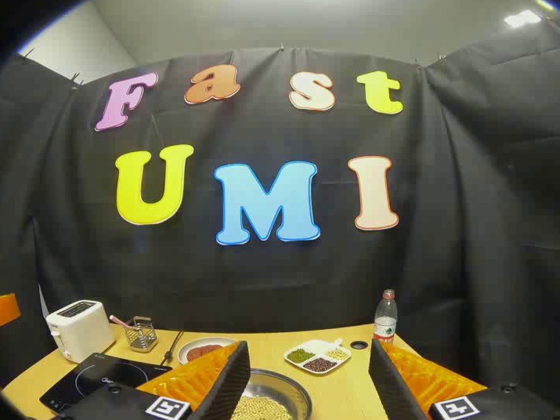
further back: the point at 312,300 or the pot at 270,414 - the point at 312,300
the point at 370,55 distance to camera - 938 mm
sensor-to-point at 152,321 distance - 792 mm
the point at 471,309/the point at 399,331 closer to camera - the point at 471,309
distant one of the point at 426,204, the point at 499,190 - the point at 426,204
Euclidean the point at 152,321–the pot at 270,414 - 659 mm
